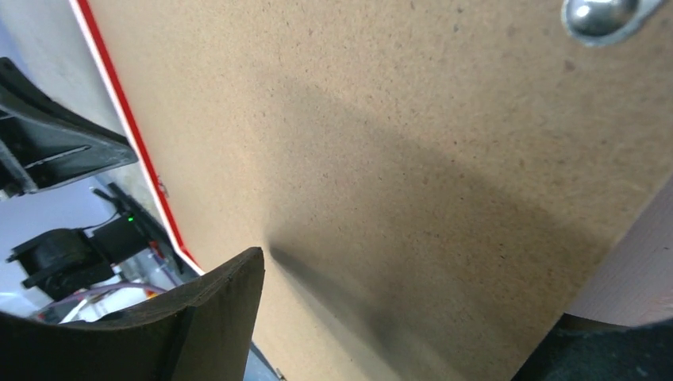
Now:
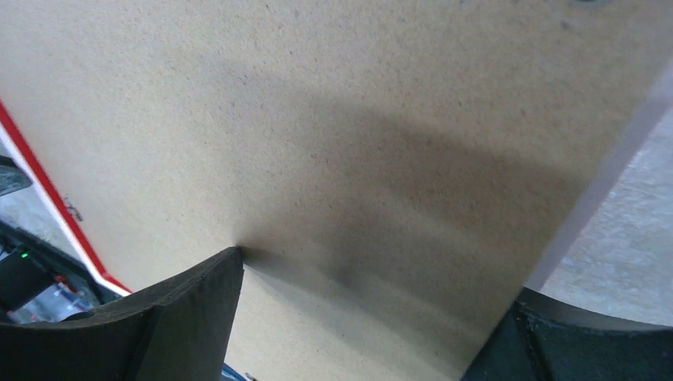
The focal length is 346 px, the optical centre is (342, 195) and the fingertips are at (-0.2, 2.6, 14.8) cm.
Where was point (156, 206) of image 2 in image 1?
[213, 197]
